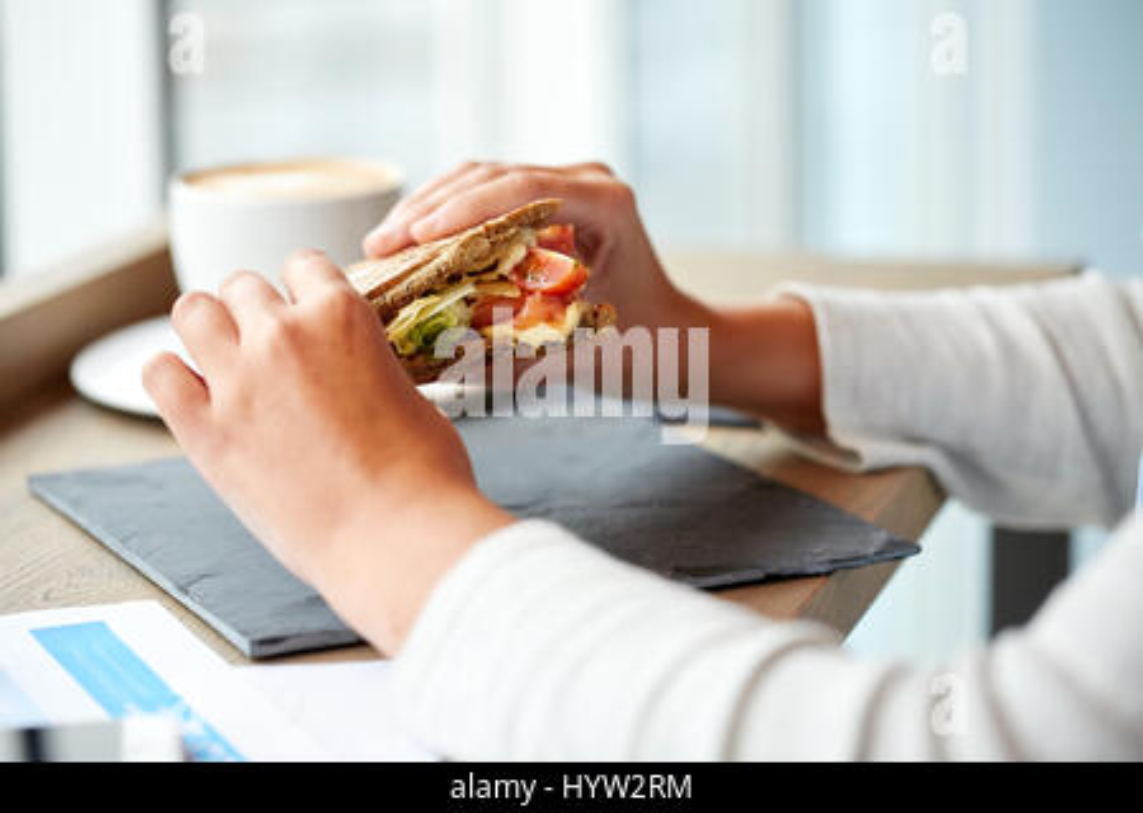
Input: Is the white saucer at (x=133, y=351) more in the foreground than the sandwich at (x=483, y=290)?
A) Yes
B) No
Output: B
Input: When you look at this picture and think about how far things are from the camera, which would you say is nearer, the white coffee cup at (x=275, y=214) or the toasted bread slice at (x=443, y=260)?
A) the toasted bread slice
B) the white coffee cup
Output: A
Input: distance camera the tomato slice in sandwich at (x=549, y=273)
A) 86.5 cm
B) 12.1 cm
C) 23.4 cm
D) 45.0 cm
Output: A
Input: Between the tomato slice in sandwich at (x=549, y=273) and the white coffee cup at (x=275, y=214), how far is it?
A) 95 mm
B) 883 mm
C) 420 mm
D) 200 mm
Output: D
